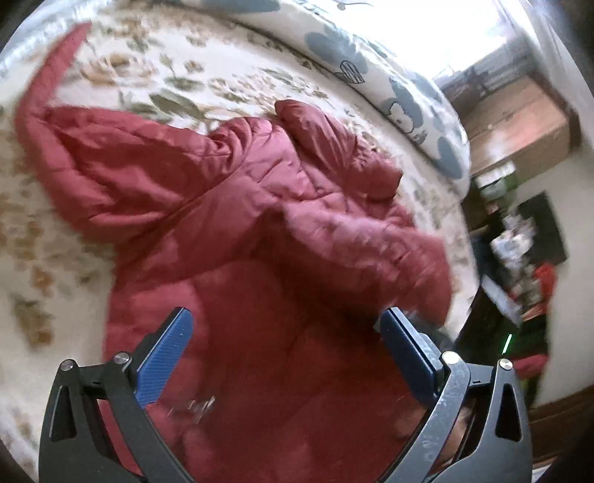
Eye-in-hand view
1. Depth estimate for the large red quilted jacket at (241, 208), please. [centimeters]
around 18.6 cm
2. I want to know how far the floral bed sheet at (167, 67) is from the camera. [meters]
around 0.256 m
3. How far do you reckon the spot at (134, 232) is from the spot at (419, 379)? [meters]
around 0.181 m
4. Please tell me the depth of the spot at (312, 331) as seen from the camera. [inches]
around 7.9 in
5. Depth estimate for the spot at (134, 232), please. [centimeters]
around 13.5 cm
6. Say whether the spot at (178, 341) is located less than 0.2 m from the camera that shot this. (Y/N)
Y
